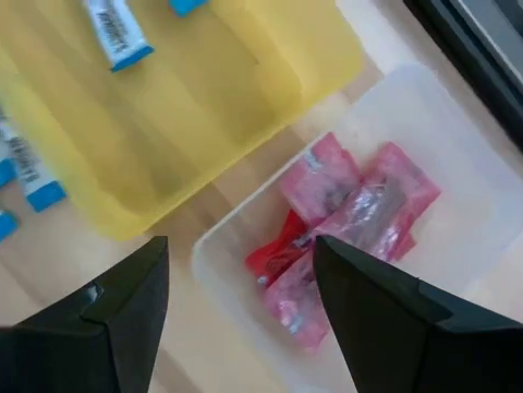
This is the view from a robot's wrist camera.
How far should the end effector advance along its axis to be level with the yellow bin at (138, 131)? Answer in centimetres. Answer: Around 15.9 cm.
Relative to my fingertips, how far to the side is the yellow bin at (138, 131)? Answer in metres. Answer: 0.067 m left.
